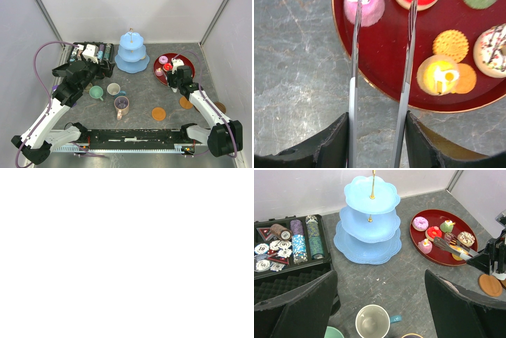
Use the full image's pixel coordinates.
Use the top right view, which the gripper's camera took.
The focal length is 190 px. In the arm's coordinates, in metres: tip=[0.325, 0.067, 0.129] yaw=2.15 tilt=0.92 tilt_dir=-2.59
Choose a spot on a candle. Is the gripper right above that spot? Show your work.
Candle: at (364, 7)
Where the gripper would land: (376, 110)
Offset right in the image ≈ -0.016 m
Offset up in the image ≈ 0.132 m
Image right, in the arm's axes = (cos(yaw), sin(yaw)) = (cos(2.15), sin(2.15)) = (-0.547, 0.837)
Image up, in the arm's axes = (-sin(yaw), cos(yaw)) = (-0.837, -0.547)
Move = offset right × image right + offset up × image up = -0.016 × (-0.547, 0.837) + 0.132 × (-0.837, -0.547) = (-0.102, -0.086) m
New position = tip + move = (0.325, 0.067) + (-0.102, -0.086) = (0.223, -0.019) m
Distance to move = √((-0.102)² + (-0.086)²) = 0.133 m
Lined up (within 0.02 m)? 0.133 ≥ 0.02, so no
